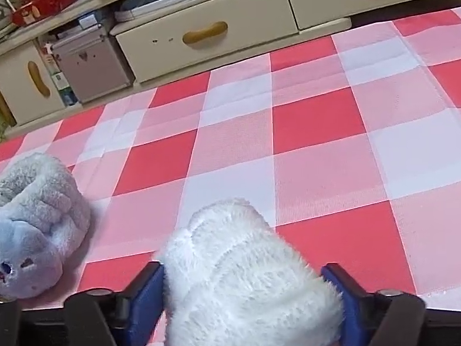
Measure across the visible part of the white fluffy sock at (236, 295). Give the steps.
Actual size ≈ 4.6 cm
Edges: (165, 300), (337, 290)
Size in pixels = √((337 - 165)² + (300 - 290)²) = 172 px
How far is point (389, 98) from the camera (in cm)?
24.8
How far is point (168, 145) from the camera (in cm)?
29.0
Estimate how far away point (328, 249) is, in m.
0.176
